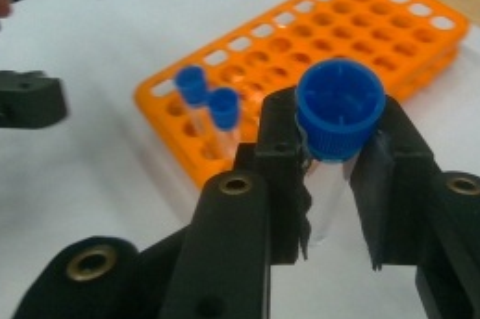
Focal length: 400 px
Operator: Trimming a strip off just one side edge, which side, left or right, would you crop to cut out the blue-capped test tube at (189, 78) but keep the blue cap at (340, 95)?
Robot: left
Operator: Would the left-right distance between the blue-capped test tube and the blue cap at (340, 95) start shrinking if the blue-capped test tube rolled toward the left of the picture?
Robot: no
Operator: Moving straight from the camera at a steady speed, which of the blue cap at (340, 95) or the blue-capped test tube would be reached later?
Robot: the blue-capped test tube
